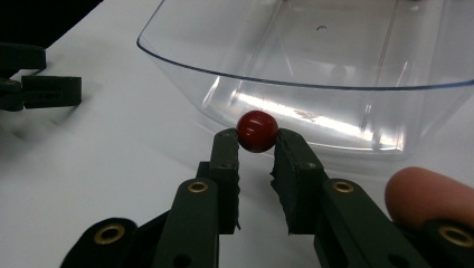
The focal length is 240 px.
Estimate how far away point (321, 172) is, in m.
0.071
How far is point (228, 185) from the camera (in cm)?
7.2
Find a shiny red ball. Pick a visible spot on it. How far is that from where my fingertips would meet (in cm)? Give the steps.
Where the fingertips would meet: pixel (255, 148), depth ≈ 11.2 cm
Shiny red ball: pixel (256, 131), depth ≈ 8.6 cm
Ahead = object depth − fingertip depth = 8.6 − 11.2 = -2.6 cm
Right of the fingertips ≈ -0.2 cm
Down from the fingertips ≈ -0.7 cm
Straight-line distance = √(ahead² + right² + down²) = √((-2.6)² + (-0.2)² + (-0.7)²) = 2.7 cm
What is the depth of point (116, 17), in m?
0.279
